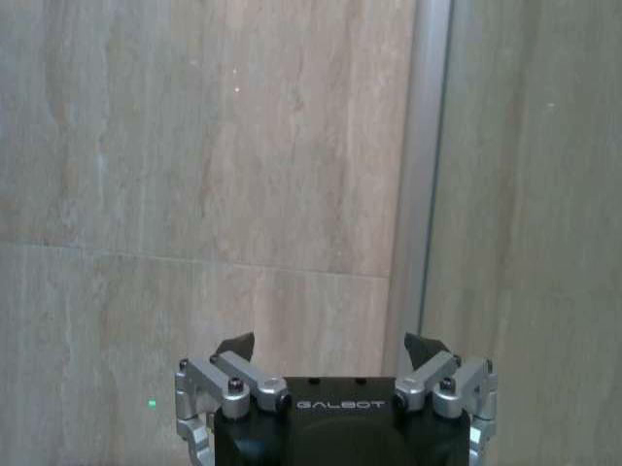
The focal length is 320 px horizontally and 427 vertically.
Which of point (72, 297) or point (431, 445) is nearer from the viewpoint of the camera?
point (431, 445)

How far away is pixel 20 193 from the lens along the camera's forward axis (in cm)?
35.2

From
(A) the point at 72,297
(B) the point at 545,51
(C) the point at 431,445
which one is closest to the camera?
(C) the point at 431,445

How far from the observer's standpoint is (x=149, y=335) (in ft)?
1.264

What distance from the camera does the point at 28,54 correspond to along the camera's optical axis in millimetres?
344

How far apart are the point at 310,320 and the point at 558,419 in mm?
427

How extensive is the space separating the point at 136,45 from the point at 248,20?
128mm

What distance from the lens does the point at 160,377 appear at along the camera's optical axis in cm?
39.1

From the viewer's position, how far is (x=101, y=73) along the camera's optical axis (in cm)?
35.6

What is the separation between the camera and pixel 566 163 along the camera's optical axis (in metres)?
0.472

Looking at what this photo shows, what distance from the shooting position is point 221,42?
1.230 feet

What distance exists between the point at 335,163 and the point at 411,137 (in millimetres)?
98

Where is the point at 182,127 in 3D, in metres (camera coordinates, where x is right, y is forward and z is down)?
(-0.154, 0.375, -0.095)

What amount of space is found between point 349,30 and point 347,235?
0.195 metres

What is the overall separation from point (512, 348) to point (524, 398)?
0.067 m

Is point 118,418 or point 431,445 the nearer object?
point 431,445

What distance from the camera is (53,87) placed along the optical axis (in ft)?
1.147

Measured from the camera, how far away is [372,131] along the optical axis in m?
0.414

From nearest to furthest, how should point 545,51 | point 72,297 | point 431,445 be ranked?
point 431,445 < point 72,297 < point 545,51

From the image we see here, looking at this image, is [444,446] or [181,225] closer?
[444,446]

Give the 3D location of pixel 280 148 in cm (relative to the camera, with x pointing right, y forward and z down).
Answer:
(-4.0, 39.6, -8.2)

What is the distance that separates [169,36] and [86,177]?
0.154m

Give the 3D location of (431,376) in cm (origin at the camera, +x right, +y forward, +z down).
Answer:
(5.1, 13.7, 4.6)
